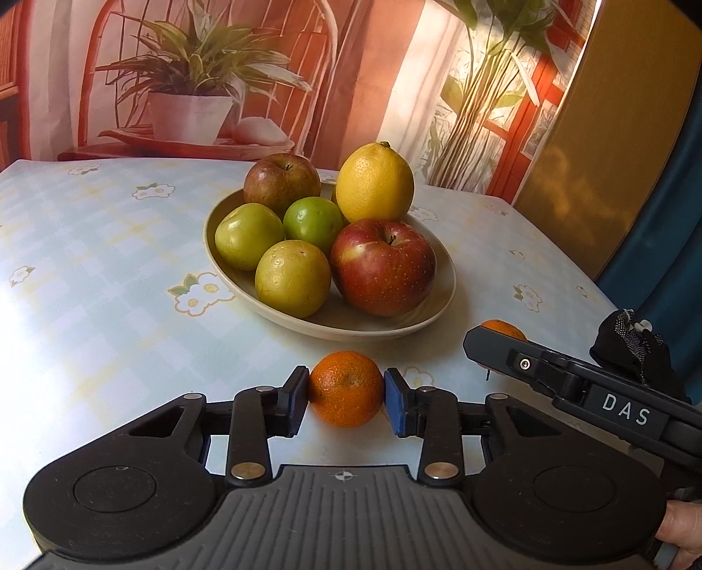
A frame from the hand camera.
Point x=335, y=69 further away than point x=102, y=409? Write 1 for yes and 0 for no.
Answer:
1
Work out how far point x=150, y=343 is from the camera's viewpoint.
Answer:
The depth of point x=150, y=343 is 6.5 inches.
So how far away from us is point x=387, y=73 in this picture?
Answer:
Looking through the camera, point x=387, y=73 is about 17.6 inches away.
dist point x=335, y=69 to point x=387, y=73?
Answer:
The segment joining point x=335, y=69 and point x=387, y=73 has a length of 3.5 inches.
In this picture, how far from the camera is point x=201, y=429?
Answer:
Point x=201, y=429 is at a depth of 3.3 inches.
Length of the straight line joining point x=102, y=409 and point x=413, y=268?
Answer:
distance from point x=102, y=409 to point x=413, y=268 is roughly 7.5 inches
